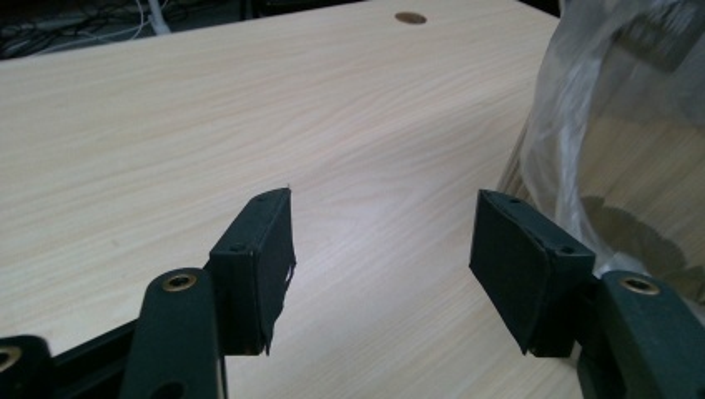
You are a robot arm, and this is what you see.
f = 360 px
The spot at pixel x=283, y=50 — depth (cm)? Round it. Just the number.
=> 44
Would you say the spot at pixel x=87, y=210 or the spot at pixel x=393, y=373 is farther from the camera?
=> spot at pixel x=87, y=210
please estimate depth for the spot at pixel x=145, y=221
(Unit: cm) Round it. Just the number.
=> 25
Depth to the spot at pixel x=486, y=226, please. (Unit: cm) Round it. Just the number.
=> 10
Depth of the spot at pixel x=511, y=376 from the viewer (cm)? Round it. Just the number.
=> 20
What distance separates the spot at pixel x=54, y=187 from the camera (cm)? Round it. Just the number.
=> 27
